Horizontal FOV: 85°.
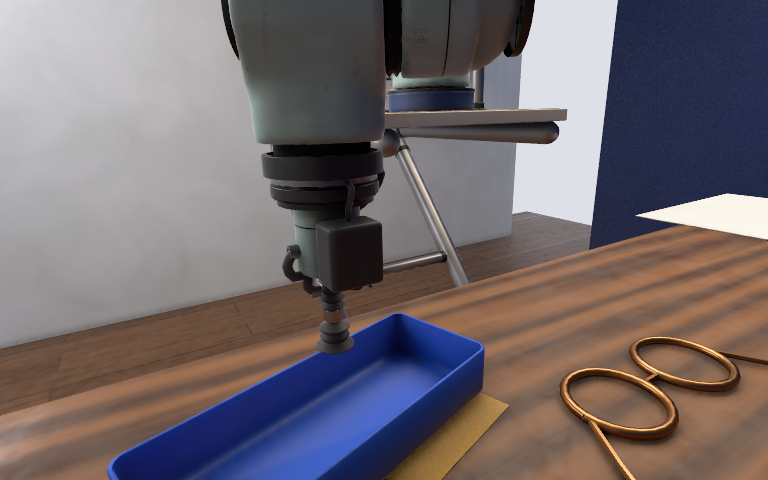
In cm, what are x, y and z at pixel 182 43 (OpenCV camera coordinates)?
(-95.2, -92.9, 199.8)

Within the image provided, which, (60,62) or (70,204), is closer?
(60,62)

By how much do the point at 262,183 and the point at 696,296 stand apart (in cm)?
213.7

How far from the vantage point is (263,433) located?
308mm

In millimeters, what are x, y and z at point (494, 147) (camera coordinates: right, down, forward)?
(824, -690, 3151)

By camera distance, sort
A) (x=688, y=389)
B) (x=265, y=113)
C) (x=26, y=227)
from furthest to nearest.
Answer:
(x=26, y=227) → (x=688, y=389) → (x=265, y=113)

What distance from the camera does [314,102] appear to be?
21.0 cm

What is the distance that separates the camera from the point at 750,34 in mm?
1934

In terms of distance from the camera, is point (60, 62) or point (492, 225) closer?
point (60, 62)

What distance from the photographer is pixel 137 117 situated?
1.975 metres

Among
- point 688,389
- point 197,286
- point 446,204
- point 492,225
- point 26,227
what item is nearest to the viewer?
point 688,389

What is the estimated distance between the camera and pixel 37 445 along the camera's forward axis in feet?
1.016

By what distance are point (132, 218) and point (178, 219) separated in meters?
0.203

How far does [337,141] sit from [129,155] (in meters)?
2.160

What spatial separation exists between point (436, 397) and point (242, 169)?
2.182 m

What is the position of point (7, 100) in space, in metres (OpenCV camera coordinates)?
(-1.545, -0.572, 1.734)

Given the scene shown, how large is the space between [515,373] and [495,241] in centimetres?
301.9

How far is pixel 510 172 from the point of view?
10.812ft

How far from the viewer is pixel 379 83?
215mm

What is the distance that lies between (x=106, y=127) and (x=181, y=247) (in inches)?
25.66

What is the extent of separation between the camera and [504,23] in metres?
0.206

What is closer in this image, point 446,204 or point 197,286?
point 197,286

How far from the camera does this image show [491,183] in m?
3.220
